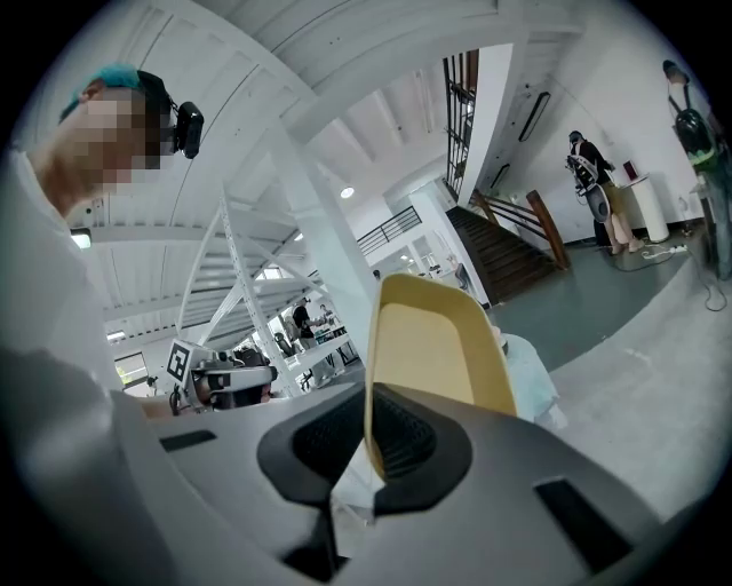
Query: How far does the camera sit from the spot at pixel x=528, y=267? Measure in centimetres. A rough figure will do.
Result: about 222 cm
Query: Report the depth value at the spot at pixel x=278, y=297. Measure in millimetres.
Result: about 1057 mm
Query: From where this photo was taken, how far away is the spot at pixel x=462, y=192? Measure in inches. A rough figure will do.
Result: about 172 in
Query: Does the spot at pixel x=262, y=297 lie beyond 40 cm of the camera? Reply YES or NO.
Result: YES
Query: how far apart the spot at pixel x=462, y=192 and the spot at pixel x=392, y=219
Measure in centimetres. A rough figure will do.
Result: about 257 cm
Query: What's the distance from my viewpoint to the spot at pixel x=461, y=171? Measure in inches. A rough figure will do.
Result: about 155 in
